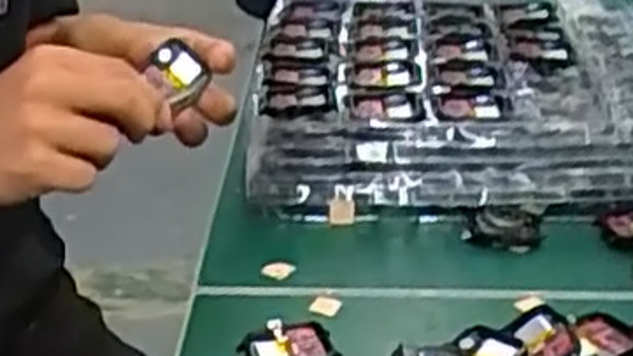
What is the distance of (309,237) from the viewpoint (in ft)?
2.329

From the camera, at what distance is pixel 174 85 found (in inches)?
26.93

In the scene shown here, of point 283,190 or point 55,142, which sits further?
point 283,190

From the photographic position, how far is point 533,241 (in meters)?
0.679

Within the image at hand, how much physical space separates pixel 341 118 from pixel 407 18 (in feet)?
0.603

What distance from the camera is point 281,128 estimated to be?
68.2 centimetres

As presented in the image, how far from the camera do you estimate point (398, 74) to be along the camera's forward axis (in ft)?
2.459

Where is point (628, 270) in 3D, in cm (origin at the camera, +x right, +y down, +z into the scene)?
(18.0, 5.4, 64.3)

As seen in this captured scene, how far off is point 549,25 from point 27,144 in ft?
1.388

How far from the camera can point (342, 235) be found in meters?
0.710

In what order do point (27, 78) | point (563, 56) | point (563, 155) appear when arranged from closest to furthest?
1. point (27, 78)
2. point (563, 155)
3. point (563, 56)

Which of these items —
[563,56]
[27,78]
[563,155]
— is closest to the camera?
[27,78]

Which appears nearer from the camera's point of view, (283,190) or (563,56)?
(283,190)

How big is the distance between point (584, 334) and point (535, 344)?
3.2cm

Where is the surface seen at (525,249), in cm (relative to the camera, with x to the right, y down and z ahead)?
(12.8, 4.4, 68.1)

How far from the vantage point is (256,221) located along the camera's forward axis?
0.716 meters

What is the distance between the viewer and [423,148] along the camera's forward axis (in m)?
0.679

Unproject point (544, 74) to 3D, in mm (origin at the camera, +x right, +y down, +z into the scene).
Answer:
(155, -70, 760)

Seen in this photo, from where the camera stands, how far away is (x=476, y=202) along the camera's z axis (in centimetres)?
69.3

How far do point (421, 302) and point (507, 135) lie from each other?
125mm

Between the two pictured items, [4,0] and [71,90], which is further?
[4,0]

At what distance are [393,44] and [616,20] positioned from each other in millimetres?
194

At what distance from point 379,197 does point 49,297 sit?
0.310m
